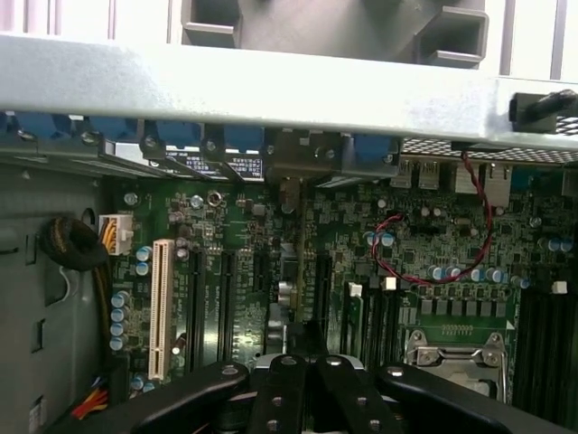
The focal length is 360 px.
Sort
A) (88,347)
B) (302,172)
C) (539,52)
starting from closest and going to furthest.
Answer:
1. (302,172)
2. (88,347)
3. (539,52)

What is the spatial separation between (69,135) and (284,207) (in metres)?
0.138

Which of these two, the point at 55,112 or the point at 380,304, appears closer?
the point at 55,112

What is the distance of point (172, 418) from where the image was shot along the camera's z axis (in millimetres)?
82

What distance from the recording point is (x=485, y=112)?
0.084 metres

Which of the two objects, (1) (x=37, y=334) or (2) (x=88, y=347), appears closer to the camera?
(1) (x=37, y=334)

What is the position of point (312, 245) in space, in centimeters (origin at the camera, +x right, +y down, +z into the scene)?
(1.6, 1.6, 23.6)

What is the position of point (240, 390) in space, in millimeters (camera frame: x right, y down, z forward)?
(-13, 46, 96)

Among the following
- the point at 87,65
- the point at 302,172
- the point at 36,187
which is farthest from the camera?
the point at 36,187

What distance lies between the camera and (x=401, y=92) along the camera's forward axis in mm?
83

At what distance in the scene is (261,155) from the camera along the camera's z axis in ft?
0.402

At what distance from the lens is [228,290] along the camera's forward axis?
233 mm

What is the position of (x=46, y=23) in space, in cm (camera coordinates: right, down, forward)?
(-16.8, -13.7, 24.4)

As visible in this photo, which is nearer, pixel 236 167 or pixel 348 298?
pixel 236 167

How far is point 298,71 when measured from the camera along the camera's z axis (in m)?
0.081

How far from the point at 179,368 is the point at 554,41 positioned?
358 millimetres

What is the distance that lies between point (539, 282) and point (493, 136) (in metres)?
0.210

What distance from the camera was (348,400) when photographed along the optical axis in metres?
0.086

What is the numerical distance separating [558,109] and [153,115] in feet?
0.300

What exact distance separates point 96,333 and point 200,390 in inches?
6.66

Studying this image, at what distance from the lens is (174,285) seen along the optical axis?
0.755 feet

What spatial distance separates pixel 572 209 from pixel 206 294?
0.849 ft

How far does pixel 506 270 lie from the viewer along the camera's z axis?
24.4 centimetres
